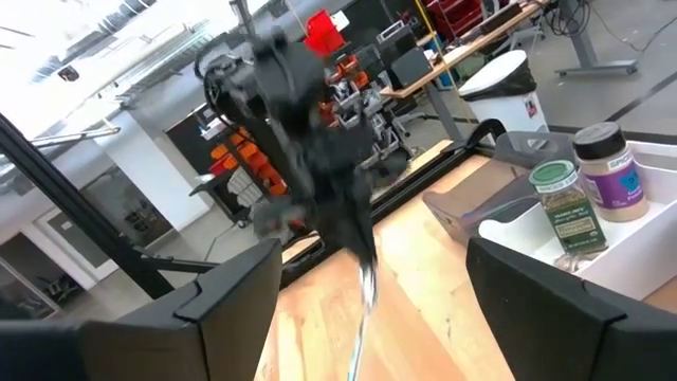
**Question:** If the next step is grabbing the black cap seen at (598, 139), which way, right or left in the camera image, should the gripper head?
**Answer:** Right

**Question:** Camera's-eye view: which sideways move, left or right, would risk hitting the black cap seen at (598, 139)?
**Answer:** Right

